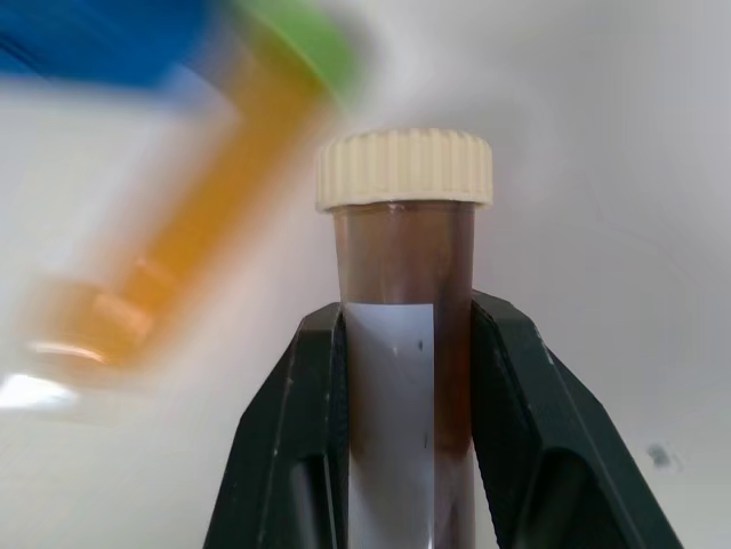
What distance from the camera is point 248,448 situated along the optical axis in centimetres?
6.2

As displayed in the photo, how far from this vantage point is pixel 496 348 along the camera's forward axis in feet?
0.240

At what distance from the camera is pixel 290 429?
0.207 ft

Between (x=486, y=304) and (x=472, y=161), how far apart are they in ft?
0.086

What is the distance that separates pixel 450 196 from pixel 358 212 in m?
0.016

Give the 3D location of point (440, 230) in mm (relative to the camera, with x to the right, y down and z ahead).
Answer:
(14, -7, 78)

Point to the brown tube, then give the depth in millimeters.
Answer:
(402,342), 78 millimeters

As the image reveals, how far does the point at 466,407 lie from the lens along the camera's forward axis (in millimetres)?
83

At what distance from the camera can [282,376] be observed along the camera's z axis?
0.228ft

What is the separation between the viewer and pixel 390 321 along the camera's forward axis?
0.258 feet

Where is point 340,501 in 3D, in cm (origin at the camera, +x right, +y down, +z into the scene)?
(-0.3, 3.3, 6.6)

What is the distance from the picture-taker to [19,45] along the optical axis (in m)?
0.124

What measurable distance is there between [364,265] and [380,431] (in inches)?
1.16

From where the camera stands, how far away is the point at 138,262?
11.8 centimetres

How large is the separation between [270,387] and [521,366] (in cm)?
3.8
